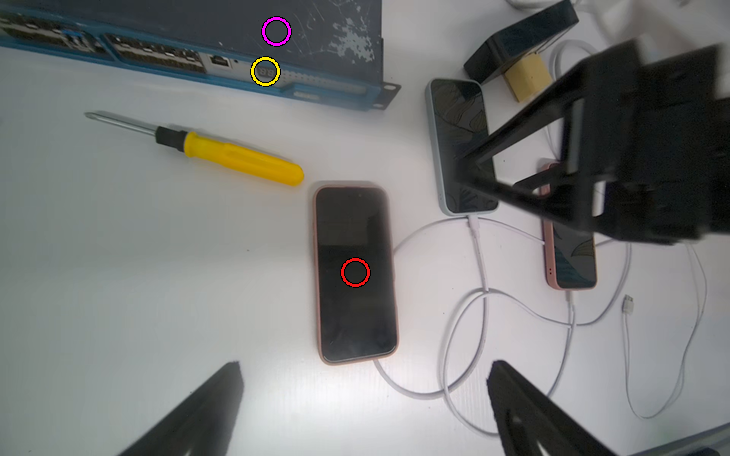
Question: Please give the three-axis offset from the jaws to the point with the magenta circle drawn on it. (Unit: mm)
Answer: left: 70; up: 126; forward: 187

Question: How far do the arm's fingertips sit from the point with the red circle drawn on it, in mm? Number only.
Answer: 142

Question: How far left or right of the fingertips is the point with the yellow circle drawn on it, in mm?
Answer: left: 83

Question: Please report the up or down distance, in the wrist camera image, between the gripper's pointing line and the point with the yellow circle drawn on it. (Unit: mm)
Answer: up: 100

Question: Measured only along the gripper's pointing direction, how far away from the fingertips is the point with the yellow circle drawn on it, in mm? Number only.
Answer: 185

